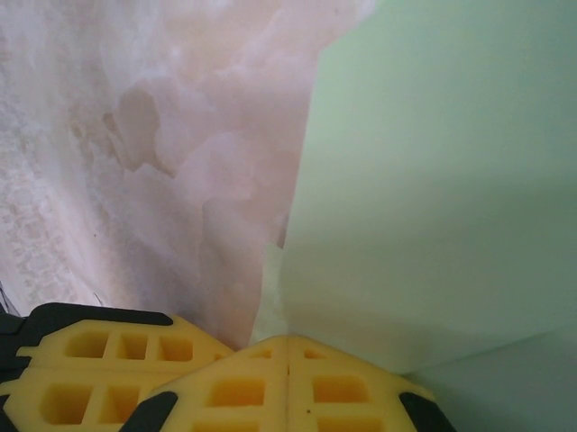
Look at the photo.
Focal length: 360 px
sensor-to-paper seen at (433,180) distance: 2.2 inches
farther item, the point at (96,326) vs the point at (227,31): the point at (96,326)
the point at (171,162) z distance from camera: 4.2 inches
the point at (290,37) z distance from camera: 2.6 inches
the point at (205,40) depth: 3.2 inches
